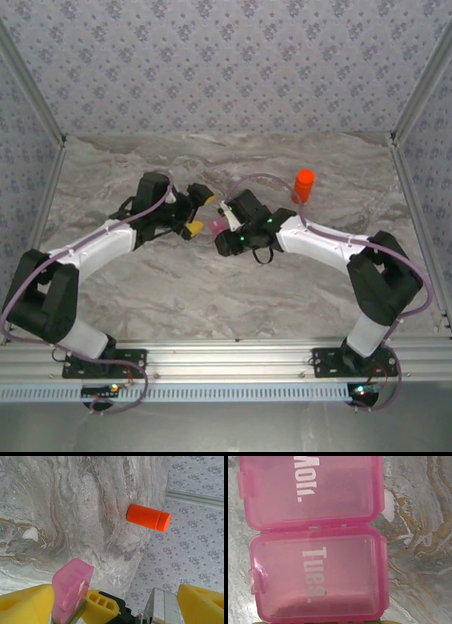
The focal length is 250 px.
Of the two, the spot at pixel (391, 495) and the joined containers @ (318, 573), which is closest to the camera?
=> the joined containers @ (318, 573)
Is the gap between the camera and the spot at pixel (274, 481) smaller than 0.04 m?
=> no
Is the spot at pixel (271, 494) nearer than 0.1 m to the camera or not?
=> yes
